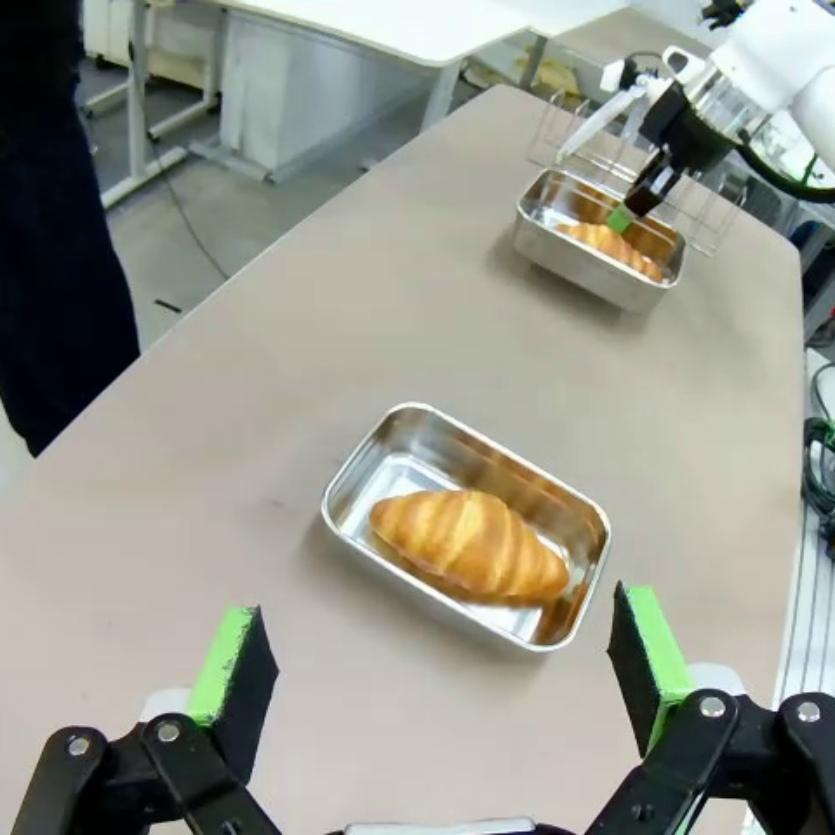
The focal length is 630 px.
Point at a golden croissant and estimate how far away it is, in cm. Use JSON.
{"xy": [463, 538], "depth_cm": 41.8}
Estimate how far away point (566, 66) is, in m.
2.888
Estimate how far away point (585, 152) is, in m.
0.913
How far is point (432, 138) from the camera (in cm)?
82.8
